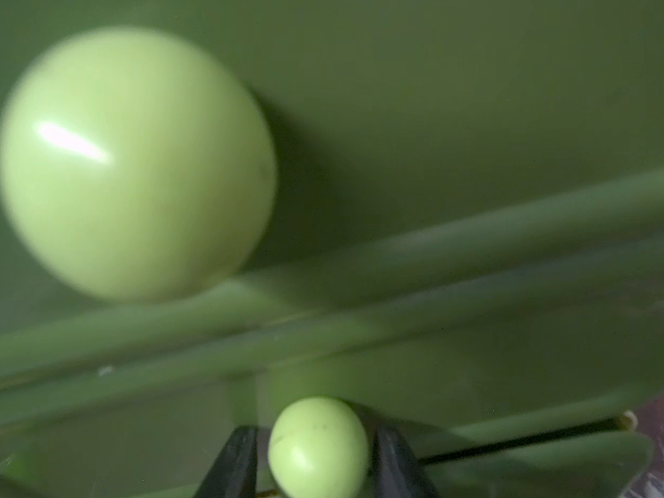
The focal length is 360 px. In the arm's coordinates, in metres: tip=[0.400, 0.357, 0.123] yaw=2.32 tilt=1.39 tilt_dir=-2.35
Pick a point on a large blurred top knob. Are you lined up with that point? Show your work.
Large blurred top knob: pixel (136, 162)
Where the gripper would land if lowered straight down: (315, 445)
Error right in the image ≈ -0.002 m
Error up in the image ≈ -0.012 m, ignoring height (the point only appears above the landing spot because of the viewpoint)
Image right, in the arm's axes = (cos(yaw), sin(yaw)) = (cos(2.32), sin(2.32)) = (-0.681, 0.732)
Image up, in the arm's axes = (-sin(yaw), cos(yaw)) = (-0.732, -0.681)
Move = error right · image right + error up · image up = -0.002 · (-0.681, 0.732) + (-0.012) · (-0.732, -0.681) = (0.010, 0.007) m
New position = tip + move = (0.400, 0.357) + (0.010, 0.007) = (0.410, 0.364) m
Distance to move = √(0.010² + 0.007²) = 0.012 m
Lined up (within 0.02 m)? 0.012 < 0.02, so yes
